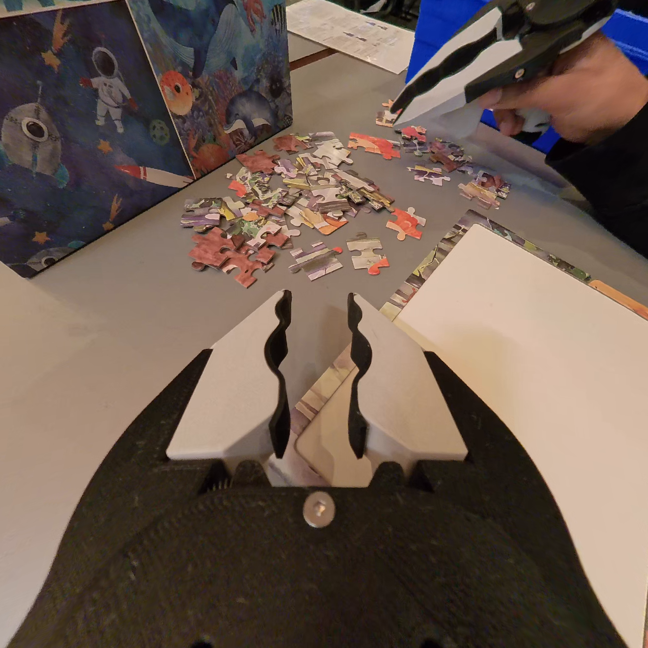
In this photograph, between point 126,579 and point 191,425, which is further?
point 191,425

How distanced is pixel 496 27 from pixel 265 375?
0.333 m

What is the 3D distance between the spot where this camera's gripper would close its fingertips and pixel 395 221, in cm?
15.4

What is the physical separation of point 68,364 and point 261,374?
6.07 inches

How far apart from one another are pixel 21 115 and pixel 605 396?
1.334 feet

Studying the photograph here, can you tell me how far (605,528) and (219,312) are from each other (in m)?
0.266

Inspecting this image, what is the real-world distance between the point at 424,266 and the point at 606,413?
6.41 inches

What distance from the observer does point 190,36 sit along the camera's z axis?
199 millimetres

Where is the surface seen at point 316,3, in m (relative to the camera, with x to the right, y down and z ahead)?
(-0.016, -0.657, 0.557)

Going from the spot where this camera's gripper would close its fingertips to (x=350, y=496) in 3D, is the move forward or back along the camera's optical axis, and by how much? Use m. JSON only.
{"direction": "back", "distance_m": 0.101}

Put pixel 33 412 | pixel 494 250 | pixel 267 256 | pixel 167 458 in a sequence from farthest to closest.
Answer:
pixel 494 250, pixel 267 256, pixel 33 412, pixel 167 458

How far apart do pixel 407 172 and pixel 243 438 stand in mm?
330

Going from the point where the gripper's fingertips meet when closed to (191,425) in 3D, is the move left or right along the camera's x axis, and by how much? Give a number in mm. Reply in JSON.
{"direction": "left", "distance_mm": 34}

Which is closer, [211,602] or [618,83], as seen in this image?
[211,602]

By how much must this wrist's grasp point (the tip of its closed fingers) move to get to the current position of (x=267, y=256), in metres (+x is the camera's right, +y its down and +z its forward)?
(-0.044, -0.039, 0.062)

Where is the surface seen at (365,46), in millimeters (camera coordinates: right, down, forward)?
(73, -484, 475)

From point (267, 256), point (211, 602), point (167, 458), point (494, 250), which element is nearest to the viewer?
point (211, 602)

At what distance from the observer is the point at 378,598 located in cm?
4.1

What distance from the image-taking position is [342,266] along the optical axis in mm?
225

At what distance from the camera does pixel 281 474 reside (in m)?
0.148

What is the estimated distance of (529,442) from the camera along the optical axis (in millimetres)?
172

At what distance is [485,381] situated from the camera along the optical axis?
0.621ft

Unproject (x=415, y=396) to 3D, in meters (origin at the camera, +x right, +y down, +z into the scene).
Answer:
(0.026, 0.021, 0.078)

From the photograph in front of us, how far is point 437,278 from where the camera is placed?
231 mm

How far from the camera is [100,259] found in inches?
7.90

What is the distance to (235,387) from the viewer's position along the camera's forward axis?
81 mm

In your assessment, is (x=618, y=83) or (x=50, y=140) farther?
(x=618, y=83)
